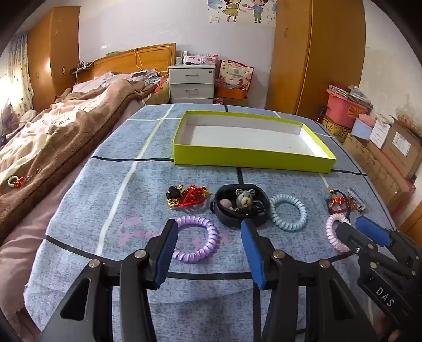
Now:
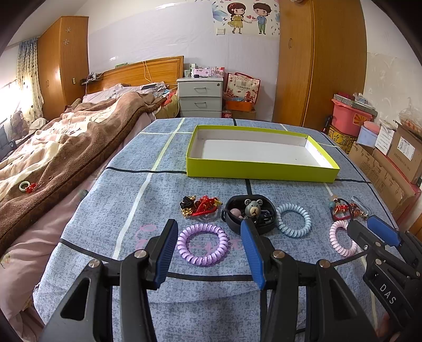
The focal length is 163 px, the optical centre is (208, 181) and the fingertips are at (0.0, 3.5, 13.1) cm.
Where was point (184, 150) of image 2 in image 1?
[172, 136]
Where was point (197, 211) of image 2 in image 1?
[184, 201]
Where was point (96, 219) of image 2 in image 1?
[79, 212]
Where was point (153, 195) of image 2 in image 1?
[138, 184]
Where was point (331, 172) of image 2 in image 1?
[327, 162]
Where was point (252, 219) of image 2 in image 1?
[244, 211]
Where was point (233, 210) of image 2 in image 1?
[222, 201]
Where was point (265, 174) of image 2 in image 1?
[258, 162]
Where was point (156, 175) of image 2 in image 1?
[142, 163]
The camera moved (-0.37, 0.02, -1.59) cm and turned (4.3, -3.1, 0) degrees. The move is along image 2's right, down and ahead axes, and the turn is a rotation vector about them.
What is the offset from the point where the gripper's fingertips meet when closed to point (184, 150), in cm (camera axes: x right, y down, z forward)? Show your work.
Match in image 1: (172, 136)
Lens distortion: small
With the camera's turn undone = (172, 136) rotated by (-4.3, 3.1, 0) degrees = (182, 149)
Shift in x = 182 - 184 = -2 px, too small to triangulate
Depth ≈ 32.0 cm
Right of the camera ≈ -4.9 cm
Down from the camera ≈ -6.1 cm
Offset = (right, down, depth) - fingertips = (-4.9, -6.1, 32.0) - (0.0, 3.5, 13.1) = (-4.9, -9.6, 18.9) cm
If I closed now, would that point be between the fingertips? no
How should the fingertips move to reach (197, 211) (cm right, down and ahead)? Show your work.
Match in image 1: (184, 201)
Lens distortion: small
With the camera's turn undone = (184, 201) rotated by (-4.3, 3.1, 0) degrees = (193, 213)
Shift in x = 193 - 197 = -4 px, too small to triangulate
Depth ≈ 18.6 cm
Right of the camera = (x - centre x) × depth / focal length = (197 - 208) × 18.6 / 163 = -1.3 cm
Down from the camera = (y - centre y) × depth / focal length = (211 - 181) × 18.6 / 163 = 3.4 cm
Offset = (right, down, depth) - fingertips = (-1.3, 3.4, 18.6) - (0.0, 3.5, 13.1) = (-1.3, -0.1, 5.5) cm
If I closed now, would that point be between the fingertips? no
